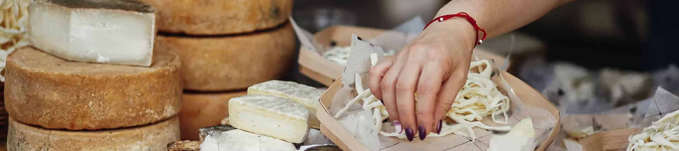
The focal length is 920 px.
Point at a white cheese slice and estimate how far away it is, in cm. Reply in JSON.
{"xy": [270, 117], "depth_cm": 94.0}
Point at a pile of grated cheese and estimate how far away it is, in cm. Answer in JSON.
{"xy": [461, 108], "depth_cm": 92.8}
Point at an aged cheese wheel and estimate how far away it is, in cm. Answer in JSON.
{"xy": [90, 92], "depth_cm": 96.2}
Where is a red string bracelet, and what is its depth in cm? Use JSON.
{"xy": [465, 17], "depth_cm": 89.3}
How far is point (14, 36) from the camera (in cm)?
112.5
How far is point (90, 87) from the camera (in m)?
0.960
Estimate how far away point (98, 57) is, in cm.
100.5
